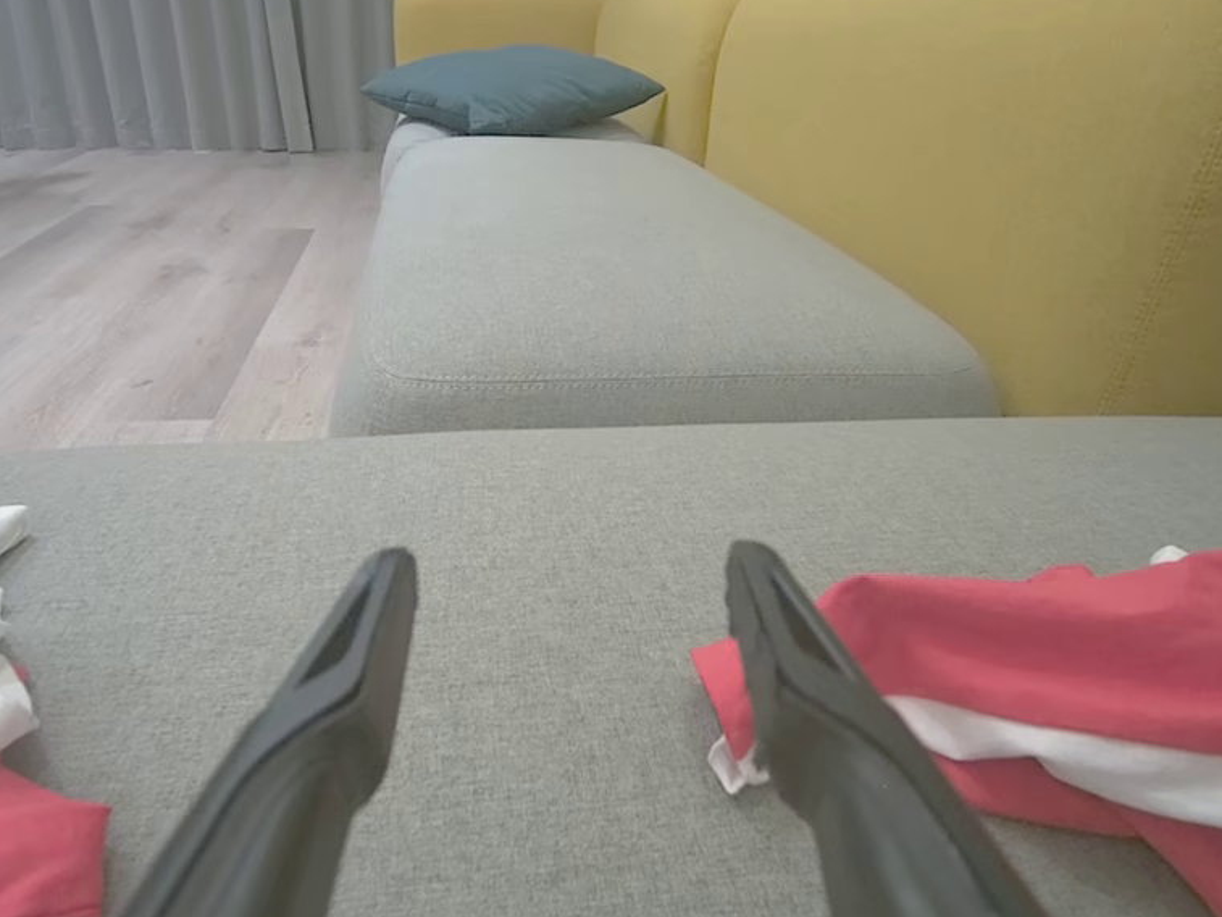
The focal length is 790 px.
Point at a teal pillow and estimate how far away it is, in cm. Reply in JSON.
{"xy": [527, 89], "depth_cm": 155.7}
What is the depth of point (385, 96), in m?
1.712
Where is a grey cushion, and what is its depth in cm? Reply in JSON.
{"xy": [577, 900], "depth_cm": 20.0}
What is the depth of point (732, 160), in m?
1.401
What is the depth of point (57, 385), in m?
1.319
